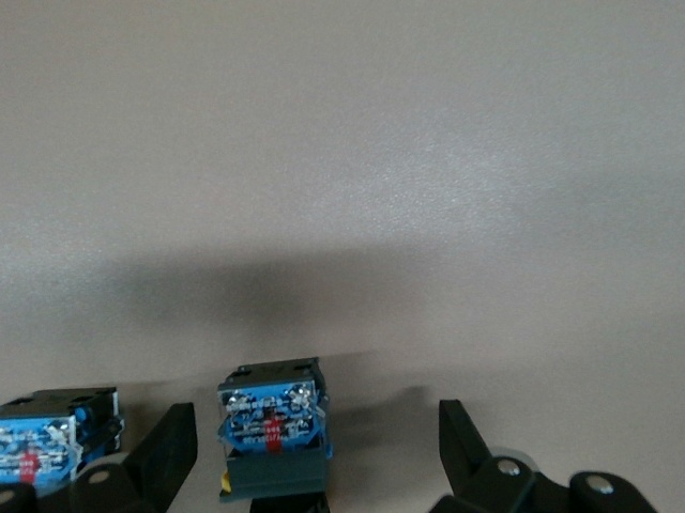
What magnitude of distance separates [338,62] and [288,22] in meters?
0.024

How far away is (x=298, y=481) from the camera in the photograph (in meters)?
0.136

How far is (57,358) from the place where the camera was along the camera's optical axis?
0.165 metres

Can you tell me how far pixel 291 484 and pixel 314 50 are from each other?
0.156 m

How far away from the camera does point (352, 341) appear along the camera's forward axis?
164 mm

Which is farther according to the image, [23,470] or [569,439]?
[569,439]

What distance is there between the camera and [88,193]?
0.161 metres

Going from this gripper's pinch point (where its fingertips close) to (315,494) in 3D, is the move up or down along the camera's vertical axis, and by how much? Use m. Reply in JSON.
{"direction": "down", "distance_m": 0.025}

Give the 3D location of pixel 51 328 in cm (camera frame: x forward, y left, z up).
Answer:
(16.4, 11.7, -2.8)

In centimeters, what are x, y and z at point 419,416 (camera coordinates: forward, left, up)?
(16.5, -3.0, -6.3)

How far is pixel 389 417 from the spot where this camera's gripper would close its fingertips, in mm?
29

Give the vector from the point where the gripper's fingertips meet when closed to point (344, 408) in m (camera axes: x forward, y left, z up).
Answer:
(0.002, -0.010, -0.001)

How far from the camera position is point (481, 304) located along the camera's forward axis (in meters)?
0.163

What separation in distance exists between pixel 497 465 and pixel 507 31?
151 millimetres

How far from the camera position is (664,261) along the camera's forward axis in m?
0.161

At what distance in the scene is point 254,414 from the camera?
13.7cm

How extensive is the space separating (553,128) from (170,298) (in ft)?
0.537

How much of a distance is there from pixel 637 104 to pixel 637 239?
0.052m

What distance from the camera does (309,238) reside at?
0.531 feet

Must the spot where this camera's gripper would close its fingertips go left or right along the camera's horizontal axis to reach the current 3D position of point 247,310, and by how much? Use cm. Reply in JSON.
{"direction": "left", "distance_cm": 2.8}

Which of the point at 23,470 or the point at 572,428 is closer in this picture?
the point at 23,470

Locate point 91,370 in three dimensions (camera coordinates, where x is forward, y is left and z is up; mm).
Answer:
(165, 102, -45)

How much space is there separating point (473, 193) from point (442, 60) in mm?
53

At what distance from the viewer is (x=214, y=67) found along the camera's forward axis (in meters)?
0.158
